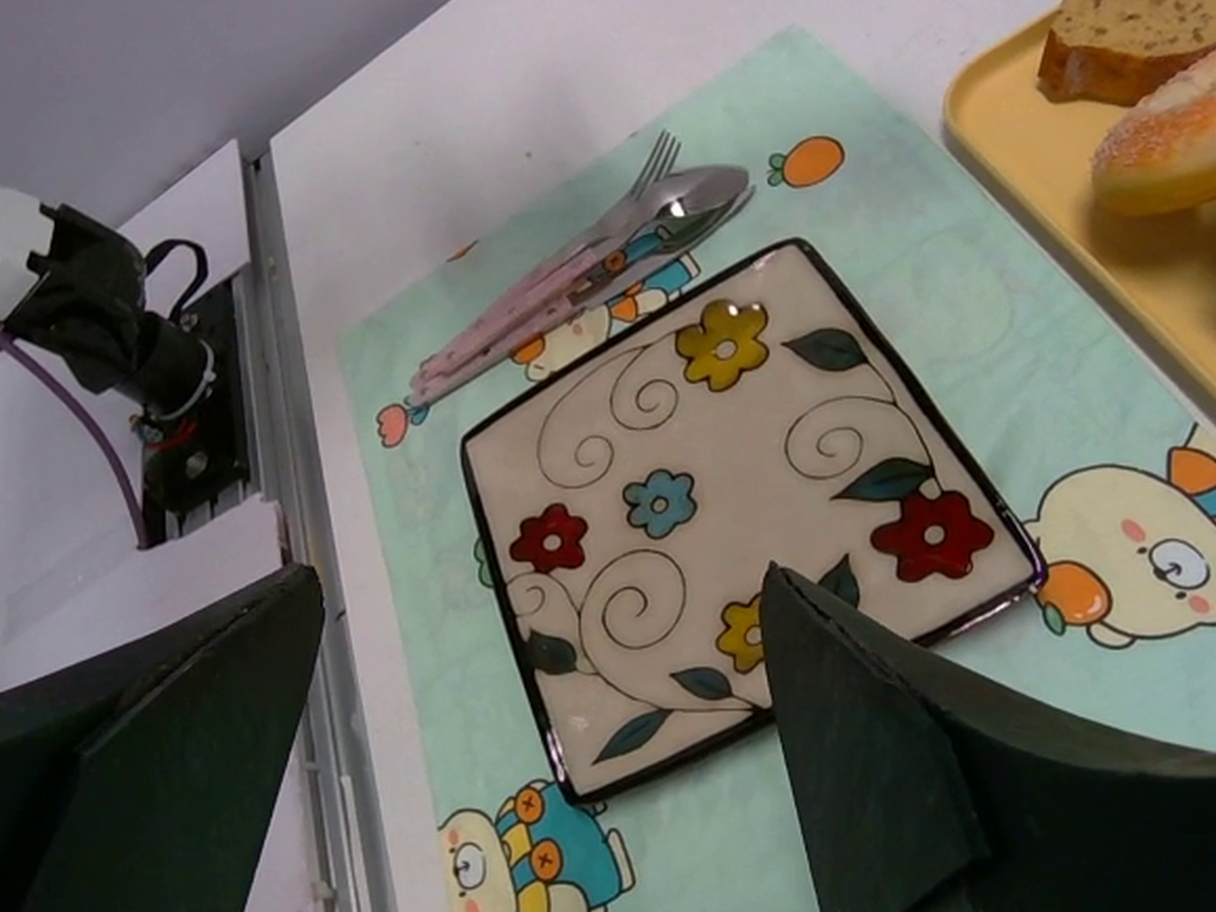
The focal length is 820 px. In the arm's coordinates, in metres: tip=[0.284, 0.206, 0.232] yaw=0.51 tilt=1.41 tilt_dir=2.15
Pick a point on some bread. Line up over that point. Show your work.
Bread: at (1126, 32)
Going straight down, the gripper lands at: (794, 781)
Gap right in the picture ≈ 0.193 m
Gap up in the picture ≈ 0.293 m
Picture right, in the arm's axes = (cos(yaw), sin(yaw)) = (cos(0.51), sin(0.51)) = (0.873, 0.488)
Picture up, in the arm's axes = (-sin(yaw), cos(yaw)) = (-0.488, 0.873)
Move = gap right · picture right + gap up · picture up = 0.193 · (0.873, 0.488) + 0.293 · (-0.488, 0.873) = (0.026, 0.350) m
Goal = tip + move = (0.284, 0.206) + (0.026, 0.350) = (0.310, 0.556) m
Length of the move = √(0.026² + 0.350²) = 0.351 m
Already lined up (within 0.02 m)? 0.351 ≥ 0.02, so no
